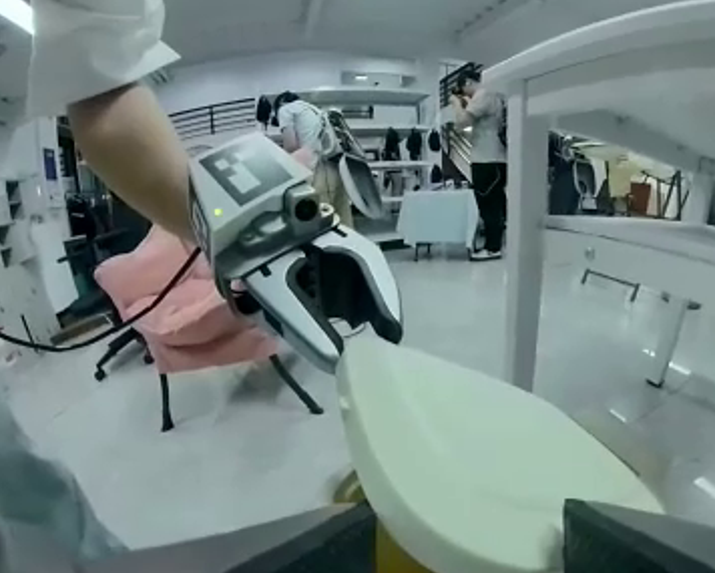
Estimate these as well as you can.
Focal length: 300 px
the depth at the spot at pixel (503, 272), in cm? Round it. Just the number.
235
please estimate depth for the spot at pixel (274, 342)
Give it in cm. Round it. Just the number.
98
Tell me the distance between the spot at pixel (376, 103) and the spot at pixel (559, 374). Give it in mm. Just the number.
3963
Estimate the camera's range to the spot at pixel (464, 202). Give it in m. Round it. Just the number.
2.66
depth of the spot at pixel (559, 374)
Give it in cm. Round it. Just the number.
90
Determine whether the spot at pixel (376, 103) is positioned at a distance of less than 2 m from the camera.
No.
